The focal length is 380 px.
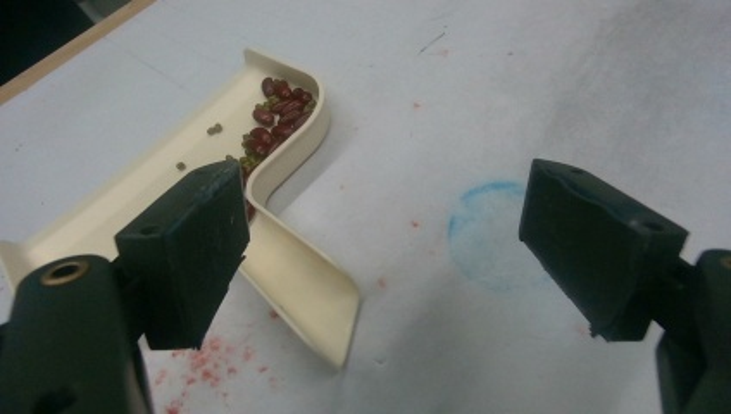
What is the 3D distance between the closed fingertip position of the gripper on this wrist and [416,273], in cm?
5.4

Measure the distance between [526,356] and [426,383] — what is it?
3.5cm

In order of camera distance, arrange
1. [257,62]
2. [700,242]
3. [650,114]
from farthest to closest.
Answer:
[257,62] → [650,114] → [700,242]

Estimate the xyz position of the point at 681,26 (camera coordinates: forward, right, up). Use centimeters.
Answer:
(18.6, 15.8, 9.0)

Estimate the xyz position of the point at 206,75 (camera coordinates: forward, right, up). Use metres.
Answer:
(0.265, -0.114, 0.094)

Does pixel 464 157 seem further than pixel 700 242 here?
Yes

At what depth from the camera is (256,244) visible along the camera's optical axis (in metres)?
0.174

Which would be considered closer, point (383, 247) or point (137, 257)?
point (137, 257)

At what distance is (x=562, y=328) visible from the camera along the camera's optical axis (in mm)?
126

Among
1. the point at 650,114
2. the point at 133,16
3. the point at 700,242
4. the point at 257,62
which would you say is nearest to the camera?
the point at 700,242

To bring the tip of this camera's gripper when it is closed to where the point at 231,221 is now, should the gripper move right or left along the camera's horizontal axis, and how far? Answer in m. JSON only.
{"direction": "left", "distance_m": 0.039}

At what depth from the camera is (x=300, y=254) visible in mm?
166

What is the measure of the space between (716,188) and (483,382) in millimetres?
114

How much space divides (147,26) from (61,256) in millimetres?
230

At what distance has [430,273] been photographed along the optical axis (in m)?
0.147

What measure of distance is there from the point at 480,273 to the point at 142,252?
11.4 centimetres

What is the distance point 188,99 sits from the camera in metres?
0.253

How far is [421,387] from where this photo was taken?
0.127 m

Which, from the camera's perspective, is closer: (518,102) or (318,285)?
(318,285)

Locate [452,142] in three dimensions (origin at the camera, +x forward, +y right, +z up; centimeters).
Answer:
(18.0, 4.2, 3.1)

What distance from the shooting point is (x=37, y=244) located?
209 millimetres

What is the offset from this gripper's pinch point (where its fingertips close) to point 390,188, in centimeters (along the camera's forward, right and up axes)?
(6.6, 0.7, 0.4)

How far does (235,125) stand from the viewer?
224 millimetres

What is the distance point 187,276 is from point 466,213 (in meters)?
0.115

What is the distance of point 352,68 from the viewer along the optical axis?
0.754 ft

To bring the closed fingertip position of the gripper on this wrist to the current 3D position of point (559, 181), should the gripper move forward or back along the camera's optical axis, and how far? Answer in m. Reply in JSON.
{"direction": "back", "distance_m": 0.019}

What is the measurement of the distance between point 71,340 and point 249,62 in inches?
9.07
